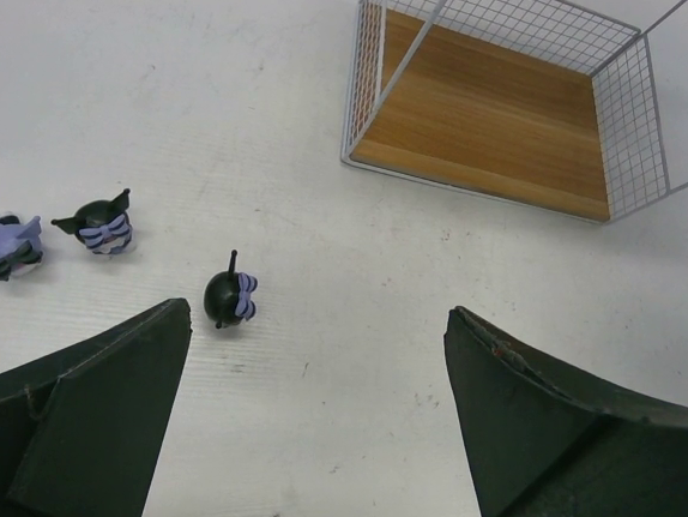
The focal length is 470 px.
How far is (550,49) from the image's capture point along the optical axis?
1.820 ft

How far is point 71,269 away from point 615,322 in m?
0.494

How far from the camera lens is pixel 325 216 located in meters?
0.410

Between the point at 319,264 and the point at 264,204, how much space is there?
0.225ft

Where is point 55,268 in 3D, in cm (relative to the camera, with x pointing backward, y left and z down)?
(-33.0, 20.7, 0.7)

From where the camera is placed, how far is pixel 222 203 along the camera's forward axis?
1.261 feet

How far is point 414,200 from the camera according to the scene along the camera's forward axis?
1.457 ft

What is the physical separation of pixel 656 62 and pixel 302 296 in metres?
0.592

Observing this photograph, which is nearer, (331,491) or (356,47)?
(331,491)

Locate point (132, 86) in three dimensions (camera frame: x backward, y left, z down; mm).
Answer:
(-388, 178, -144)

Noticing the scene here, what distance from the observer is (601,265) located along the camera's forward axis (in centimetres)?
49.2

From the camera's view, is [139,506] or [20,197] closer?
[139,506]

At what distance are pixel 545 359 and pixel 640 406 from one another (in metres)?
0.026

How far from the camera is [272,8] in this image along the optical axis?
45.8 cm

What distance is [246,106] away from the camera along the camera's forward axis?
41.8 cm

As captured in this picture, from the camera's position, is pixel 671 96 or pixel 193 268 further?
pixel 671 96

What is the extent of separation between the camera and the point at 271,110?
42.4 cm

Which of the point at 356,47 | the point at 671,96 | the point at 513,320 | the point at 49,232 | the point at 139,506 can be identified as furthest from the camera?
the point at 671,96

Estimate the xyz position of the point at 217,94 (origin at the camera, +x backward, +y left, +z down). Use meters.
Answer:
(-0.412, 0.112, -0.145)

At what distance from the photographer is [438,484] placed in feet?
1.221

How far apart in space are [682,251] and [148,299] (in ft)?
1.846

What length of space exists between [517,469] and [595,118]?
0.556 metres

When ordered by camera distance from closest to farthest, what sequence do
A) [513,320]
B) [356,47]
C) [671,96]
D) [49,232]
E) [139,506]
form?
[139,506], [49,232], [513,320], [356,47], [671,96]
